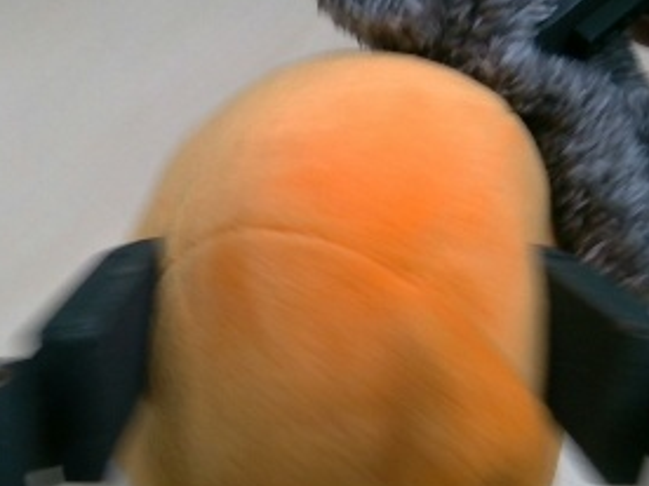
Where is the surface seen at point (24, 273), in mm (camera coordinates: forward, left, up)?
(192, 119, -12)

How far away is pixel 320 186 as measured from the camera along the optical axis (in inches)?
3.32

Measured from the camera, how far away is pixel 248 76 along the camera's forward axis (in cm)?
30.2

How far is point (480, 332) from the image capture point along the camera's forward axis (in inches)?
3.07

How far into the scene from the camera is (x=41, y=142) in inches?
9.64

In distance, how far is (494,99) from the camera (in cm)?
10.5

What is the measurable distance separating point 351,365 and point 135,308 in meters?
0.03

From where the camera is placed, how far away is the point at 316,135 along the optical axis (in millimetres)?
91

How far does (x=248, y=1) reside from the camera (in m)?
0.37

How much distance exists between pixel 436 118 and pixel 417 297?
0.04 m

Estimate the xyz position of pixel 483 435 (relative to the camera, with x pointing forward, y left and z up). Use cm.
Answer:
(7.1, -2.1, -2.6)

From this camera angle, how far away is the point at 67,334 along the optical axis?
0.193 ft

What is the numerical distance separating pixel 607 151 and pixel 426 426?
0.227 ft

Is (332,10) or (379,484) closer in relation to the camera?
(379,484)

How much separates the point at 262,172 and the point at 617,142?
0.232 ft

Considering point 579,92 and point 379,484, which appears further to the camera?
point 579,92

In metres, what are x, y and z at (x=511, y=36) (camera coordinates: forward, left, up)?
(0.104, -0.037, 0.041)

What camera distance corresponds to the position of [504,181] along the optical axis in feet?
0.32

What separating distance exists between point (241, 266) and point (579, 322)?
4.8 cm

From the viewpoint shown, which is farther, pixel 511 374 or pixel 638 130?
pixel 638 130

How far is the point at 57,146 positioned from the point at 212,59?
114 millimetres
